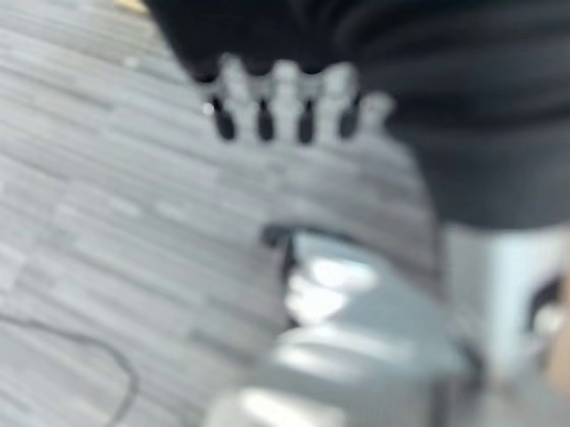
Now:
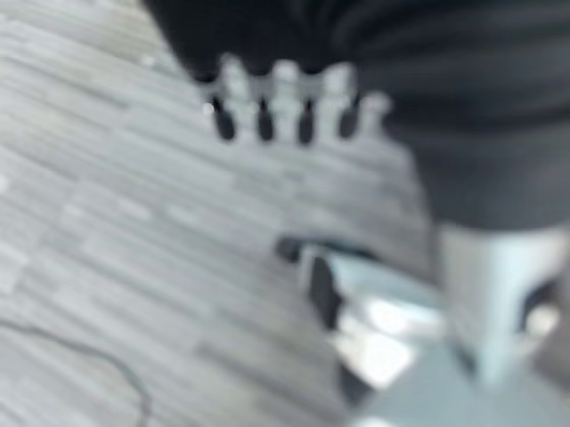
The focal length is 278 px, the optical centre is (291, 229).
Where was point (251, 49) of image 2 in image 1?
on the gripper
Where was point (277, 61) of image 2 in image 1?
on the gripper
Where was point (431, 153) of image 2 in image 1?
on the gripper
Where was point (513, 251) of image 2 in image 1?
moved
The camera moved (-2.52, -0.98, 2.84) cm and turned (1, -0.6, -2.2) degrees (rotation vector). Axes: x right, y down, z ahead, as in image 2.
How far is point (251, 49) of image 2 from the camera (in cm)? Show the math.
Match in image 1: it moves with the camera, so can't triangulate
Estimated depth ≈ 8.4 cm
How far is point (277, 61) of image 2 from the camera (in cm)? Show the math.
Match in image 1: it moves with the camera, so can't triangulate
Estimated depth ≈ 8.6 cm
